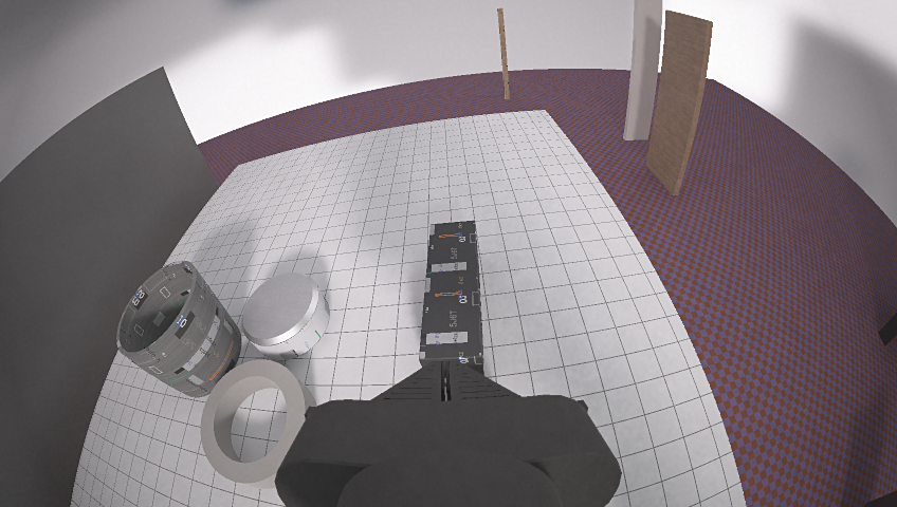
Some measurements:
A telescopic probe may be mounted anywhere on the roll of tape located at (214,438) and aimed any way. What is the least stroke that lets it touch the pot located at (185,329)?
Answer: 1.7 centimetres.
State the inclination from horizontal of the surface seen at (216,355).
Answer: 85 deg.
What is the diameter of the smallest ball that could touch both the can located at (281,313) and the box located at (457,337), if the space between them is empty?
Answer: 10.0 centimetres.
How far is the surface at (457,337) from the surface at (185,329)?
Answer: 22.1 centimetres.
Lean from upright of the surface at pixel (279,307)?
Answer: 90 deg.
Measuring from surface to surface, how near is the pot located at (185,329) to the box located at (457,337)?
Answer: 19.2 centimetres.
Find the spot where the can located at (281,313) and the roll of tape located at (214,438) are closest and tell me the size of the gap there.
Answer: 1.0 centimetres.
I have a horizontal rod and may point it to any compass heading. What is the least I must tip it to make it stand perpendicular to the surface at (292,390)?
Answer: 90 deg.
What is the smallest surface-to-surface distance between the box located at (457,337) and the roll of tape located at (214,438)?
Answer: 9.4 centimetres.
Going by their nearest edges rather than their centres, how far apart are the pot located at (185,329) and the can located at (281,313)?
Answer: 1.8 centimetres.
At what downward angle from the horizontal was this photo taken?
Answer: 44 deg.
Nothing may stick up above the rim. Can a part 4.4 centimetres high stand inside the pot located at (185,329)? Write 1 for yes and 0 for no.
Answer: 1
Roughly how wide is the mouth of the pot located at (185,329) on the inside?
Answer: 10.5 centimetres.
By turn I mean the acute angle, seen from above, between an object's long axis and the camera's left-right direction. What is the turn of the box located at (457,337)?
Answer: 89 deg.
